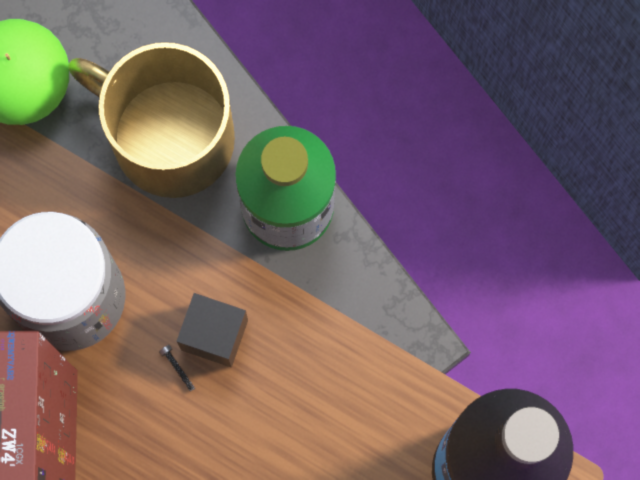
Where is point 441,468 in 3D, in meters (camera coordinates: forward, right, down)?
(1.295, 0.079, 0.148)

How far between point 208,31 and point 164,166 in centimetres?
15.7

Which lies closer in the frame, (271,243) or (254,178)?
(254,178)

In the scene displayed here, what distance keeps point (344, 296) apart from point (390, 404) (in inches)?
3.29

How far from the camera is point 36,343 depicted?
120.7cm

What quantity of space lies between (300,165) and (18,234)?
0.622 ft

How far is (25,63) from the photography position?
1380 millimetres

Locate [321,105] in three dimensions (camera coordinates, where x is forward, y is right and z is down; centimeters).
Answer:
(232.2, 0.2, -15.7)

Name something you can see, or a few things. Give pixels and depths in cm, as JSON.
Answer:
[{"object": "bolt", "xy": [176, 366], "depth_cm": 140.4}, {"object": "mug", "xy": [164, 117], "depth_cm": 144.0}]

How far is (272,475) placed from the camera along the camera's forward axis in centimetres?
139.7

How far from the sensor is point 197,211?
4.696 feet

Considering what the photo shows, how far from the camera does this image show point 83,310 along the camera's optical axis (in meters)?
1.296

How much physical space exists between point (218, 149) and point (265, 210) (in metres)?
0.070

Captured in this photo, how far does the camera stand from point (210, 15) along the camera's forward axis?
234.2 cm

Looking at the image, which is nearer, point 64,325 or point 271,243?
point 64,325

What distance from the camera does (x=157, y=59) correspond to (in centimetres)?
138.2

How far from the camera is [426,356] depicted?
55.62 inches

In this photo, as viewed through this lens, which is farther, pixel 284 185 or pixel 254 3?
pixel 254 3
